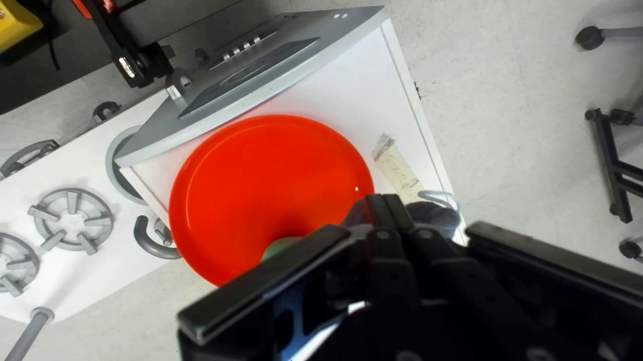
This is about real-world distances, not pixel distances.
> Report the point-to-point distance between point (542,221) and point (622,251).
~0.53 m
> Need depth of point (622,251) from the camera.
~1.72 m
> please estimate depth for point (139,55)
~0.36 m
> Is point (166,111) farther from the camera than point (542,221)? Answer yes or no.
No
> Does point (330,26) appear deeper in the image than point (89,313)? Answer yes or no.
No
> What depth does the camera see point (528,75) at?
~1.26 m
